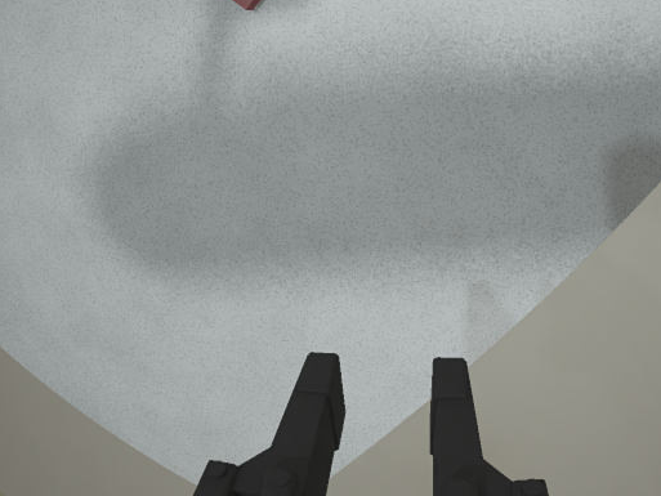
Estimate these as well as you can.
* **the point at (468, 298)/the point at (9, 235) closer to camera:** the point at (468, 298)
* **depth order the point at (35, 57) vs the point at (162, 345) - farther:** the point at (162, 345)
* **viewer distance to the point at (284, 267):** 12.8 in
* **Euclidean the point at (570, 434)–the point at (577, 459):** 7.2 in
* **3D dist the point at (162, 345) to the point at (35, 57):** 10.3 in
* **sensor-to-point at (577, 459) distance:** 60.5 in
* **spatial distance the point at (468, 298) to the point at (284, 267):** 5.1 in
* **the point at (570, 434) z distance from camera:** 58.2 in
